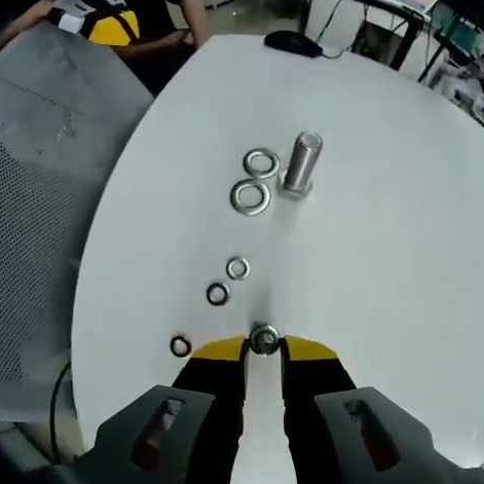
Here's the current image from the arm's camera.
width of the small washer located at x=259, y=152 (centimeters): 3.5
